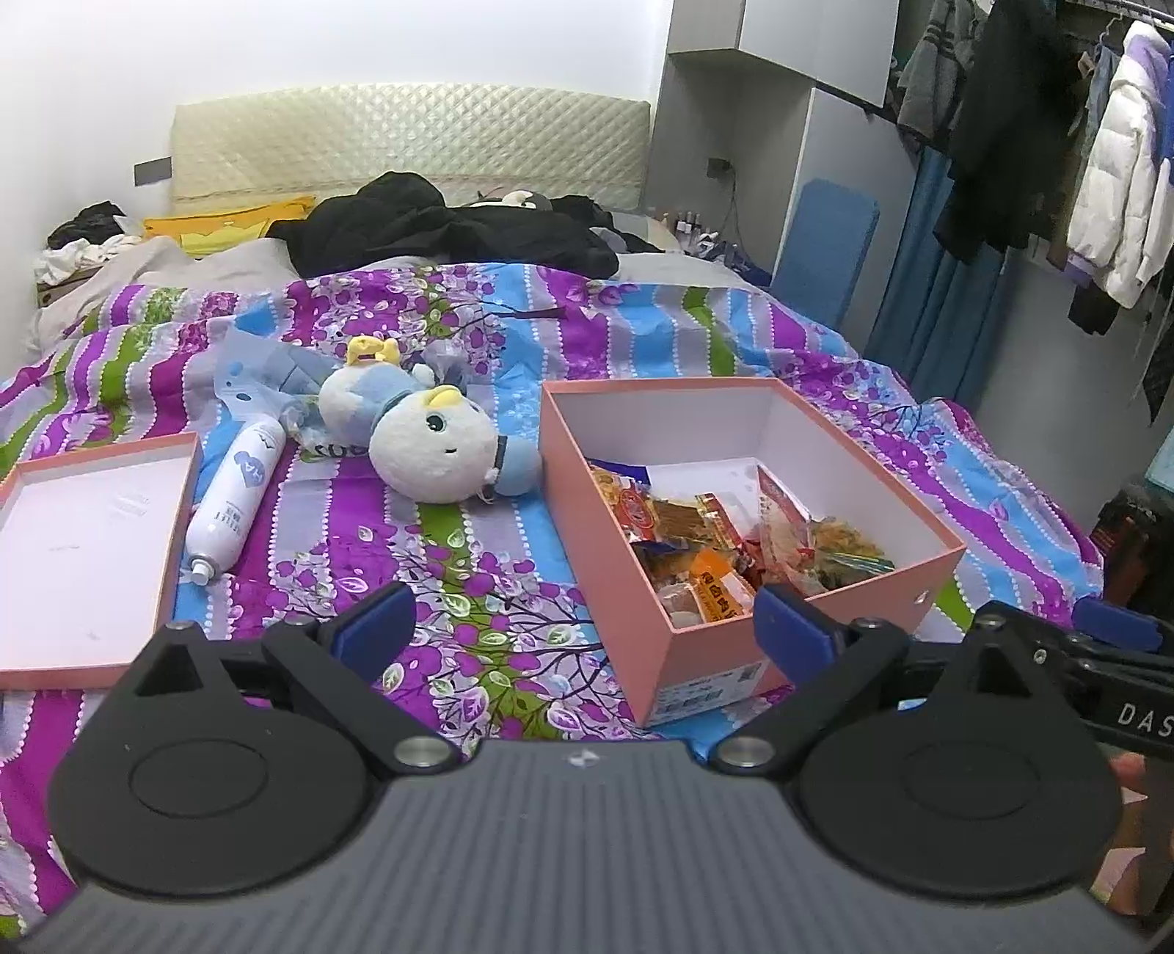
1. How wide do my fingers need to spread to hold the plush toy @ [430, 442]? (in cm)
Somewhere near 11.7 centimetres.
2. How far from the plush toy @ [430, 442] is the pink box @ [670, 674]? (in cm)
I get 31.1 centimetres.
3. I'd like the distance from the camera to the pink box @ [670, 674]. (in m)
0.332 metres from the camera.
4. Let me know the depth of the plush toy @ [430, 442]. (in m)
About 0.510 metres.
